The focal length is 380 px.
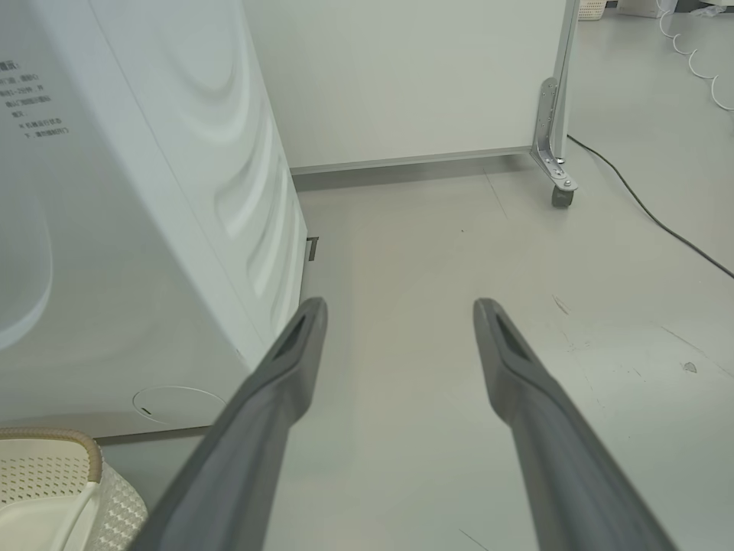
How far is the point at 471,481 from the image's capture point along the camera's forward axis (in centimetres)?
44.7

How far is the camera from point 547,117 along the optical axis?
2.909 feet

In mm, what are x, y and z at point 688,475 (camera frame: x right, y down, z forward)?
(394, 244, 413)

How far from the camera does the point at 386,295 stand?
717 millimetres

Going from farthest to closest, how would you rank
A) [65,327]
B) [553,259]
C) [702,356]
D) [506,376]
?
[553,259], [702,356], [65,327], [506,376]

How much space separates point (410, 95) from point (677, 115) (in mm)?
954

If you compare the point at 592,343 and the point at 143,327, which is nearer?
the point at 143,327

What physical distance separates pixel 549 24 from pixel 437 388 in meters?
0.758

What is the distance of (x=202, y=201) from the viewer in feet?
1.218

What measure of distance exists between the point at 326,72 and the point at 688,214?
83.8 cm

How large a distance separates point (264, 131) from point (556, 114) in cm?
67.4

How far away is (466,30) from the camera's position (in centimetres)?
76.7

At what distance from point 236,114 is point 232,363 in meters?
0.321

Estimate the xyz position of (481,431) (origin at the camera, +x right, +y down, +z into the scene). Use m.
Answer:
(0.155, 0.213, 0.494)

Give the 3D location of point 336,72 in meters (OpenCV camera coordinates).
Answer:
(-0.066, -0.422, 0.808)

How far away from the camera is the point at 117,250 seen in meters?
0.306

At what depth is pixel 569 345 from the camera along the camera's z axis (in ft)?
1.913

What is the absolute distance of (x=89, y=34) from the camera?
0.241 meters

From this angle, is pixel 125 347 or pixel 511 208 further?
pixel 511 208

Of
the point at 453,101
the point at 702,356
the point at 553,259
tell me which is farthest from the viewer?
the point at 453,101

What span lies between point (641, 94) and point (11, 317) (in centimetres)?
177.8

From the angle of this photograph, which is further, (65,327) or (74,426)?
(74,426)

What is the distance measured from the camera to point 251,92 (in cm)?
58.5
